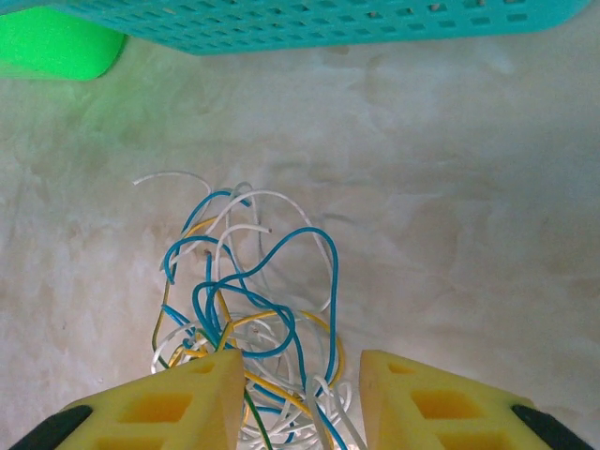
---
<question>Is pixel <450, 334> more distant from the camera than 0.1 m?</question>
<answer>Yes.</answer>
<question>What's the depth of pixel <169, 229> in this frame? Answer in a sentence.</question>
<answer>The estimated depth of pixel <169, 229> from the camera is 0.214 m.</answer>
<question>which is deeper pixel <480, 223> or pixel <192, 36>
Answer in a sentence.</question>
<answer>In terms of distance to the camera, between pixel <480, 223> and pixel <192, 36> the larger belongs to pixel <192, 36>.</answer>
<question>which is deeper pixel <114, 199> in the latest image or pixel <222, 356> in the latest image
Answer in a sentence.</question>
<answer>Between pixel <114, 199> in the latest image and pixel <222, 356> in the latest image, the more distant from the lens is pixel <114, 199> in the latest image.</answer>
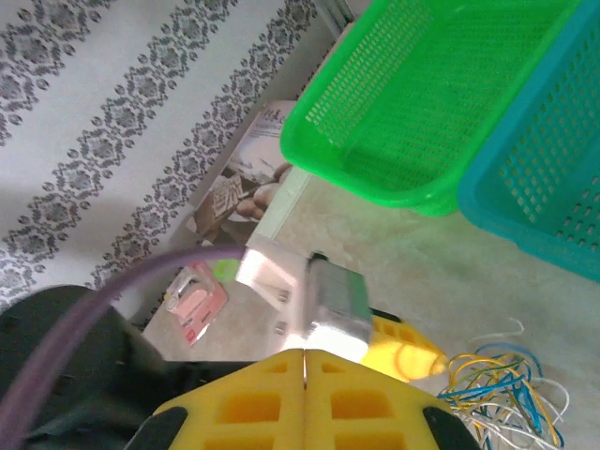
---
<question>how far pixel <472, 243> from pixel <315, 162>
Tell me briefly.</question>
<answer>Straight-line distance, pixel <472, 243> to pixel <315, 162>: 0.187 m.</answer>
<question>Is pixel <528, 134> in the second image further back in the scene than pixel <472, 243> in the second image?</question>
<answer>No.</answer>
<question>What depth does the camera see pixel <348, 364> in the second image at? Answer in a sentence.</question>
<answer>Along the camera's viewing axis, pixel <348, 364> in the second image is 0.080 m out.</answer>
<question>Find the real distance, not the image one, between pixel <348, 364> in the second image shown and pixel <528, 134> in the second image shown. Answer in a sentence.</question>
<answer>The distance from pixel <348, 364> in the second image shown to pixel <528, 134> in the second image shown is 0.295 m.</answer>
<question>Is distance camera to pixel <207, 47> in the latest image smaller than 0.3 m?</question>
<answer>No.</answer>
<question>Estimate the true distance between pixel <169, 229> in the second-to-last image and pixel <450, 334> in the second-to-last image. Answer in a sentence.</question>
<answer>A straight line from pixel <169, 229> in the second-to-last image to pixel <450, 334> in the second-to-last image would be 0.159 m long.</answer>
